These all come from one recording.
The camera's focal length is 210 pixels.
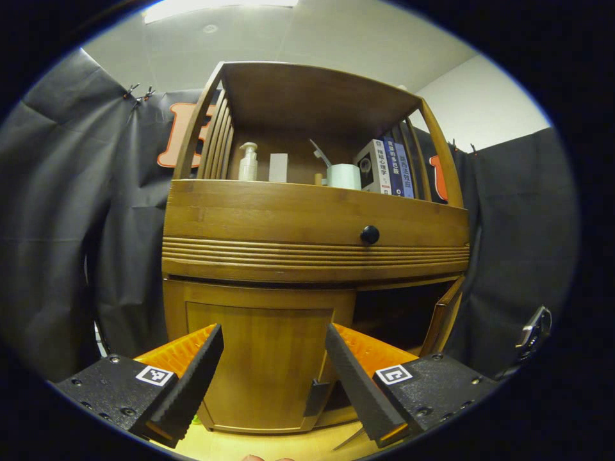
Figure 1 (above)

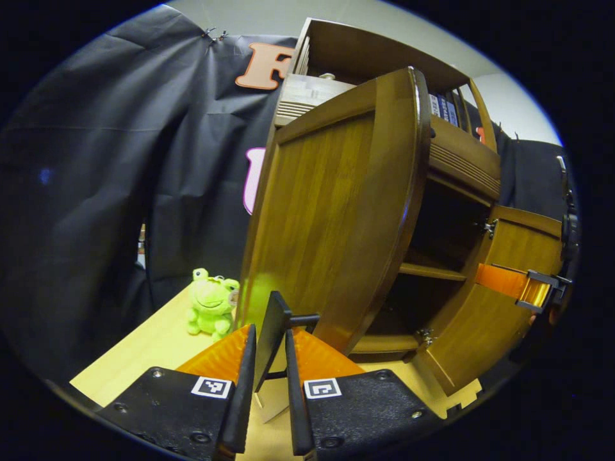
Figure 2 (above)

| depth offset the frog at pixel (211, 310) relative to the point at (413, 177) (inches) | 14.1 |
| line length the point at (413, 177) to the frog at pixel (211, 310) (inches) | 21.2 |
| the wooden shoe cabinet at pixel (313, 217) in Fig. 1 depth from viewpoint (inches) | 10.3 |
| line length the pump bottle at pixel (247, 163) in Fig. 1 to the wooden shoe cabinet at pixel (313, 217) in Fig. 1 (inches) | 12.6 |
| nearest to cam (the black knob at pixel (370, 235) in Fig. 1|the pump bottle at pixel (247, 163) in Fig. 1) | black knob |
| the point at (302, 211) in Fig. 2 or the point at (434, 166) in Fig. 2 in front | point at (302, 211) in Fig. 2 |
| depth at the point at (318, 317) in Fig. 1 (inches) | 10.4 |
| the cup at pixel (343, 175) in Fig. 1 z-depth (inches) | 17.0 |
